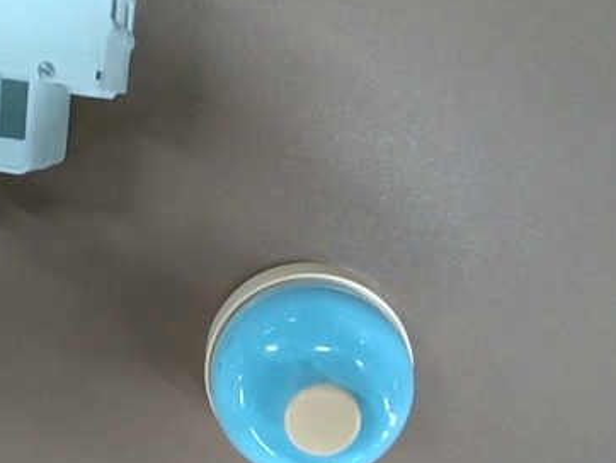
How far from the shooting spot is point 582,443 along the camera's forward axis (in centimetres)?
22.2

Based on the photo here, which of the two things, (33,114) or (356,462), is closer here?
(33,114)

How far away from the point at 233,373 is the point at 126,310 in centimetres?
4.5

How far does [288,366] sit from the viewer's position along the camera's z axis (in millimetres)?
172

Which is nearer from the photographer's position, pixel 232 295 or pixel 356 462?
pixel 356 462

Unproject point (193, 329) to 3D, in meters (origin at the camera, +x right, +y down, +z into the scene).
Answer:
(-0.036, 0.031, 0.204)

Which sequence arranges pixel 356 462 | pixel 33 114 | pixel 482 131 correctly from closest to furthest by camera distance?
pixel 33 114, pixel 356 462, pixel 482 131

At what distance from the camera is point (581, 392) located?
219 millimetres

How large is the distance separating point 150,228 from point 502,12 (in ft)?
0.391

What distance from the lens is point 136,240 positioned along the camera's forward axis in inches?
7.77

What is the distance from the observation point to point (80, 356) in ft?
0.661

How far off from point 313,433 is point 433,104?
0.100 metres

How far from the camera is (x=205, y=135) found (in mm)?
194

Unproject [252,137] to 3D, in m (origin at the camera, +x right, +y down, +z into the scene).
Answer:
(-0.017, -0.028, 0.196)

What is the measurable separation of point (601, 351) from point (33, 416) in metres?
0.184

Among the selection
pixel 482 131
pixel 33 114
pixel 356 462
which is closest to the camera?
pixel 33 114

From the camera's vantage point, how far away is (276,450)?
0.581 feet

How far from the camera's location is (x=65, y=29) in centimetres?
15.3

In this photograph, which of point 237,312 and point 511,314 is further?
point 511,314

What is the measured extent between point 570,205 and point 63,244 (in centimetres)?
15.4

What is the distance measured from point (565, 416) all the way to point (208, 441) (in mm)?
116

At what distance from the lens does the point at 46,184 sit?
0.630 ft

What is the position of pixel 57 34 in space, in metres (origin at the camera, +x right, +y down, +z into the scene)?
(-0.059, -0.047, 0.152)
